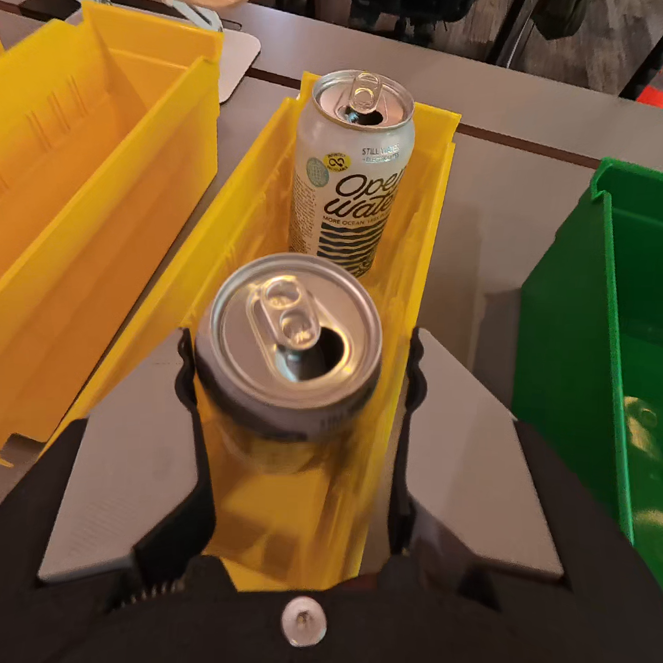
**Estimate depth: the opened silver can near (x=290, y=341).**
4.3 in

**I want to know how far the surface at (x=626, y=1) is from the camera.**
126.7 in

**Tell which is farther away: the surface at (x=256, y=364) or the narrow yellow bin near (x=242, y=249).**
the narrow yellow bin near (x=242, y=249)

